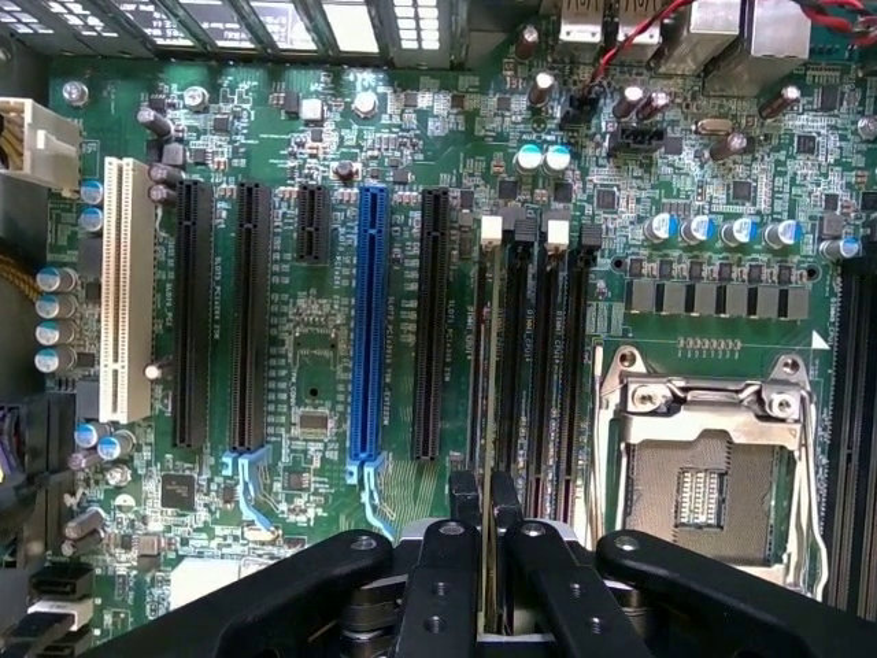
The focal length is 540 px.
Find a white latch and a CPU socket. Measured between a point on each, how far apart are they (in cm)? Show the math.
White latch: pixel (491, 230), depth ≈ 16.6 cm
CPU socket: pixel (699, 479), depth ≈ 18.3 cm
Difference in the image plane ≈ 10.9 cm
Depth difference = 18.3 − 16.6 = 1.7 cm
Total distance = √(difference in the image plane² + depth difference²) = √(10.9² + 1.7²) = 11.0 cm
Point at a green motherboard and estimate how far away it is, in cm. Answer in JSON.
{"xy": [317, 453], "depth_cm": 18.8}
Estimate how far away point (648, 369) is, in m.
0.18
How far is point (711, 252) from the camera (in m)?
0.18
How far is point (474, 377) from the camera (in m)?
0.18
